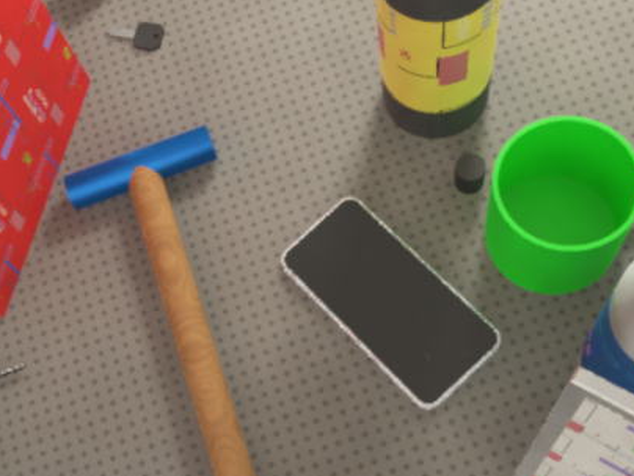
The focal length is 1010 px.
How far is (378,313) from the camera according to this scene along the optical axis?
67.9cm

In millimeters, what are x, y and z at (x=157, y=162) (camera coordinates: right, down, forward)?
(-114, -54, 718)

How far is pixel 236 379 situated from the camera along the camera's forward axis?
0.681 metres

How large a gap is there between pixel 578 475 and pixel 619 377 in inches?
2.83

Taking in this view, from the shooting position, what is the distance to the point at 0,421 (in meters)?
0.686

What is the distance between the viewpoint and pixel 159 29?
2.566 feet

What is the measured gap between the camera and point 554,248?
0.603 meters

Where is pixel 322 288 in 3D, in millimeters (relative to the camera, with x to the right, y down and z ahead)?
(4, 34, 689)

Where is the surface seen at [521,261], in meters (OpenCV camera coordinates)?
(0.128, 0.015, 0.644)

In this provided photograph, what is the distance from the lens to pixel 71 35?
31.23 inches

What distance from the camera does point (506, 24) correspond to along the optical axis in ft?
2.481

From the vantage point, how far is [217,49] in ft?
2.541

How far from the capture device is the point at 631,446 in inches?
18.12
